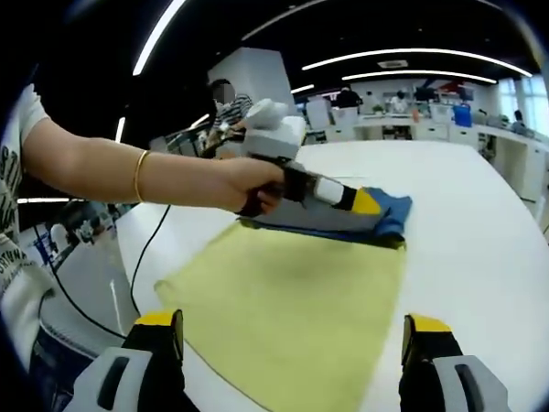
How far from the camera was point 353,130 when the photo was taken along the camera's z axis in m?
2.14

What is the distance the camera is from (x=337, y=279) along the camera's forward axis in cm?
21.3

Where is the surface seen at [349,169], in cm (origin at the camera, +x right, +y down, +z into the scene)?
(22.9, -11.6, 56.6)

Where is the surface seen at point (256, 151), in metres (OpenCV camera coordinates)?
(-0.020, -0.060, 0.207)

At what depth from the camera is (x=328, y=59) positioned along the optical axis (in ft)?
12.95

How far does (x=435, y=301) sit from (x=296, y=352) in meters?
0.16

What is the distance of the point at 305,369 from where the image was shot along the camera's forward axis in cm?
12.5

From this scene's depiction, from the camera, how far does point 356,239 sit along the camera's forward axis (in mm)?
265

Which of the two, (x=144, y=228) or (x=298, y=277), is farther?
(x=144, y=228)

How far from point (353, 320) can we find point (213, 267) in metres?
0.24

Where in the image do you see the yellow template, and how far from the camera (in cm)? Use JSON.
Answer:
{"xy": [297, 309], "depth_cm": 19.2}

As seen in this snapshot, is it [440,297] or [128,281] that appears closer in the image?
[440,297]

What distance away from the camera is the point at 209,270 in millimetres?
304

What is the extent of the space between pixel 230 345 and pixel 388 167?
589 mm

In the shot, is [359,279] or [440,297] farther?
[359,279]

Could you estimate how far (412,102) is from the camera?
12.490 feet

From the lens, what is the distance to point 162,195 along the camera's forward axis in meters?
0.19

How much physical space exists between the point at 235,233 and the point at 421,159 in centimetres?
61.5
